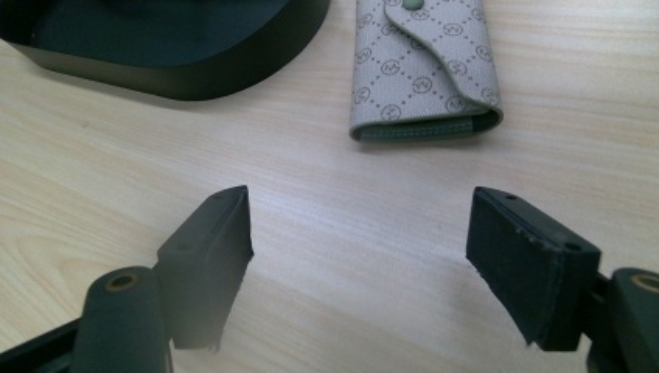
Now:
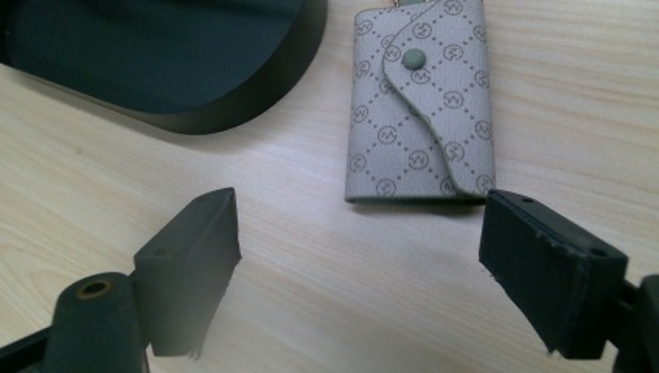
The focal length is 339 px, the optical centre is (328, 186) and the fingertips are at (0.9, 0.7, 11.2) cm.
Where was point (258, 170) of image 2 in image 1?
[262, 124]
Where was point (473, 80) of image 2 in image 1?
[470, 15]
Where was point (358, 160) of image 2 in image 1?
[362, 93]
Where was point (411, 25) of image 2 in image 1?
out of view
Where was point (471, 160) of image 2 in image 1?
[474, 75]
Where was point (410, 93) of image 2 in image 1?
[411, 27]
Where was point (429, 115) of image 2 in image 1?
[431, 41]
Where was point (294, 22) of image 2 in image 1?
out of view
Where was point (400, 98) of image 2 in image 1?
[401, 35]
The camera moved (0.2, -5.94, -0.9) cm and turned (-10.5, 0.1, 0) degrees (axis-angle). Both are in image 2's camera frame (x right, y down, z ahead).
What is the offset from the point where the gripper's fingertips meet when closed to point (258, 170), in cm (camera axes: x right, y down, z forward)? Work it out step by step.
Same point in image 1: (262, 124)
Lens distortion: small
Without the rotation = (262, 124) rotated by (10.5, -0.1, 0) degrees = (258, 57)
Parallax in y = 57 - 170 = -113 px
Pixels from centre = 57 - 186 = -129 px
Depth = (focal length * move down - pixels from centre * move ahead) / parallax = (339 * (-5.94) - (-129) * (-0.9)) / (-113) = (-2013.66 - 116.1) / (-113) = -2129.76 / (-113) = 18.8 cm
Right of the camera = (x - centre x) * depth / focal length = (258 - 328) * 18.8 / 339 = -3.9 cm
Down from the camera = (y - centre y) * depth / focal length = (170 - 186) * 18.8 / 339 = -0.9 cm
Offset = (right, down, depth) - fingertips = (-3.9, -0.9, 18.8) - (0.9, 0.7, 11.2) = (-4.8, -1.6, 7.6) cm
Would the fingertips close on that exact spot? no
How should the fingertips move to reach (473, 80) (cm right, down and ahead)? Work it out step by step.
Same point in image 1: (470, 15)
Lens distortion: small
Without the rotation = (470, 15) rotated by (10.5, -0.1, 0) degrees = (487, -72)
Parallax in y = -72 - 80 = -152 px
Pixels from centre = -72 - 186 = -258 px
Depth = (focal length * move down - pixels from centre * move ahead) / parallax = (339 * (-5.94) - (-258) * (-0.9)) / (-152) = (-2013.66 - 232.2) / (-152) = -2245.86 / (-152) = 14.8 cm
Right of the camera = (x - centre x) * depth / focal length = (473 - 328) * 14.8 / 339 = 6.3 cm
Down from the camera = (y - centre y) * depth / focal length = (80 - 186) * 14.8 / 339 = -4.6 cm
Offset = (right, down, depth) - fingertips = (6.3, -4.6, 14.8) - (0.9, 0.7, 11.2) = (5.4, -5.3, 3.6) cm
Would the fingertips close on that exact spot? no
